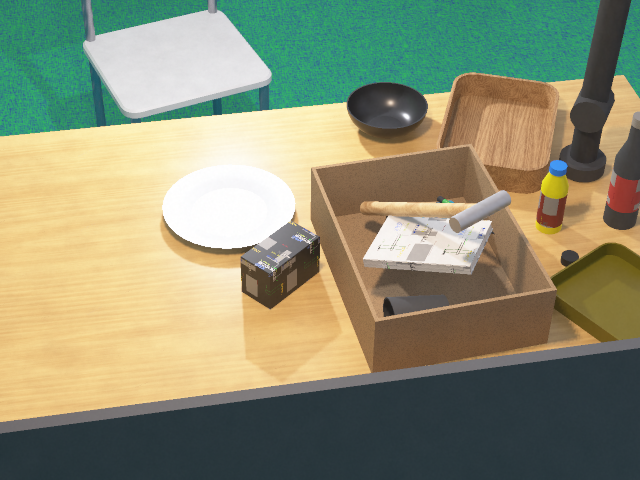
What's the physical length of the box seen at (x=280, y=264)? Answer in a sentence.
The estimate for the length of the box seen at (x=280, y=264) is 0.5 feet.
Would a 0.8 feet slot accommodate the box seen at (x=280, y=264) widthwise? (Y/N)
Y
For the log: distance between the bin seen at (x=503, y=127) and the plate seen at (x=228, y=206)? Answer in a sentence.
In the real scene, the bin seen at (x=503, y=127) and the plate seen at (x=228, y=206) are separated by 2.0 feet, point to point.
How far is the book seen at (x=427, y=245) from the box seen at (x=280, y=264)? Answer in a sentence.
The Euclidean distance from the book seen at (x=427, y=245) to the box seen at (x=280, y=264) measures 0.8 feet.
